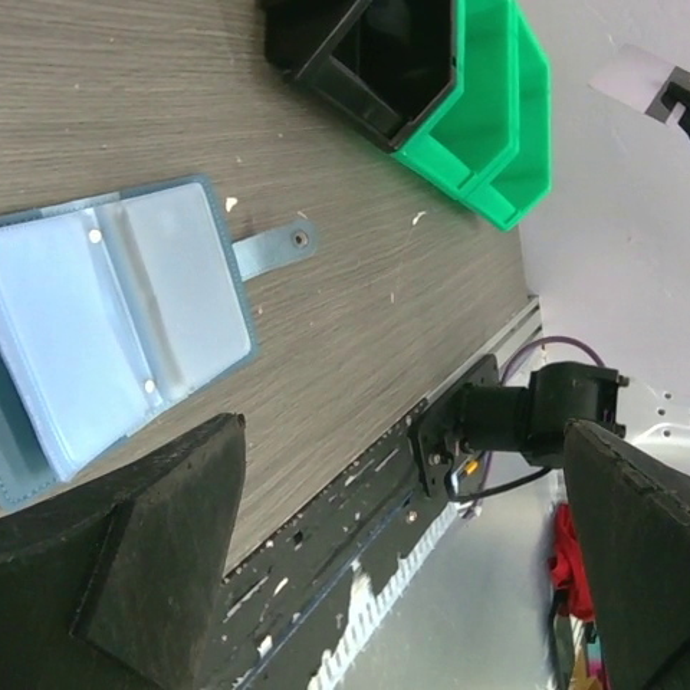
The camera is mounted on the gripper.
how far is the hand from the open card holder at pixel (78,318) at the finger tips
I'd put it at 6.6 inches.
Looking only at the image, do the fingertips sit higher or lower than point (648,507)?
In the image, the fingertips appear higher than point (648,507).
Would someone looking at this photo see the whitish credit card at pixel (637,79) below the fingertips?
No.
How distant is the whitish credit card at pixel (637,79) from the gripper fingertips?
Distance is 12.1 inches.
